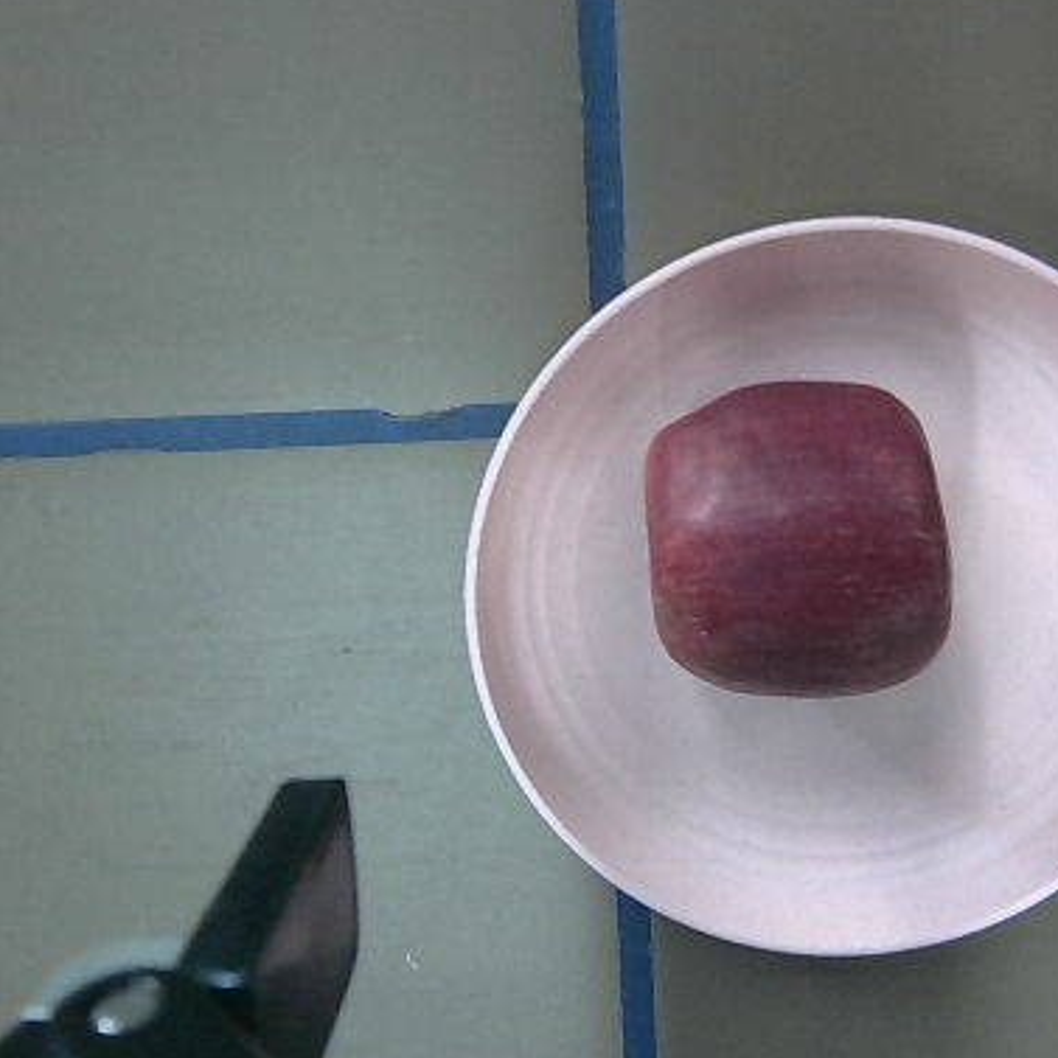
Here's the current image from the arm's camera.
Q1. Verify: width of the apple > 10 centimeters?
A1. No

